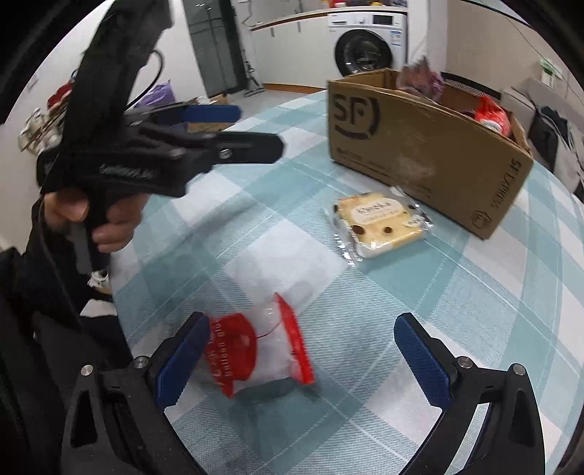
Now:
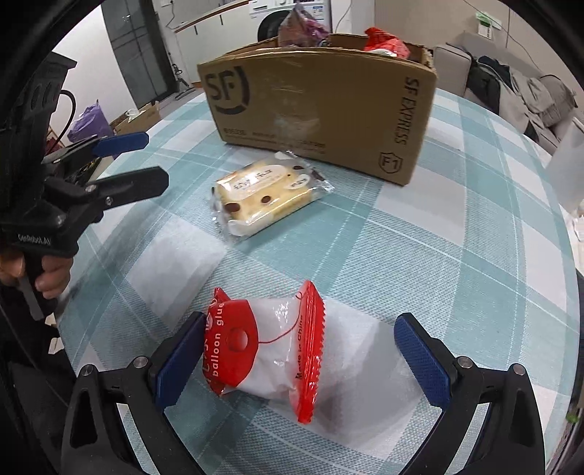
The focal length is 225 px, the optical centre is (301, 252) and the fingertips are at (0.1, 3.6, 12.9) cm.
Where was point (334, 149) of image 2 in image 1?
[439, 197]
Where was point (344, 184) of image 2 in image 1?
[441, 229]
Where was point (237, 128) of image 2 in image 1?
[353, 152]
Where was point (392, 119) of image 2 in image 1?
[493, 187]
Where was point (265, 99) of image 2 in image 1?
[391, 136]
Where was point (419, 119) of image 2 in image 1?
[513, 192]
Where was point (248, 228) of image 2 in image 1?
[371, 252]
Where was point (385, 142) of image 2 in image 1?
[482, 203]
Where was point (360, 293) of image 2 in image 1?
[449, 323]
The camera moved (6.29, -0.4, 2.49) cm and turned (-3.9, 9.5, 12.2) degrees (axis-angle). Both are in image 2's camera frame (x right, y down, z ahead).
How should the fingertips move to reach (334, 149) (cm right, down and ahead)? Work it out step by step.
Same point in image 1: (439, 197)
Lens distortion: too large to triangulate
Depth ~ 18.5 cm
Right of the camera ~ 2.9 cm
Down from the camera ~ -9.2 cm
Offset = (right, down, depth) - fingertips = (2.9, -9.2, 18.5) - (0.1, 3.6, 12.9) = (2.8, -12.8, 5.6) cm
If I closed now, would that point be between the fingertips? no
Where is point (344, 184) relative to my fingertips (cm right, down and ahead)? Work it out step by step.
Same point in image 1: (441, 229)
Lens distortion: too large to triangulate
Depth ~ 19.0 cm
Right of the camera ~ 3.7 cm
Down from the camera ~ -6.0 cm
Offset = (right, down, depth) - fingertips = (3.7, -6.0, 19.0) - (0.1, 3.6, 12.9) = (3.6, -9.6, 6.1) cm
If I closed now, would that point be between the fingertips? no
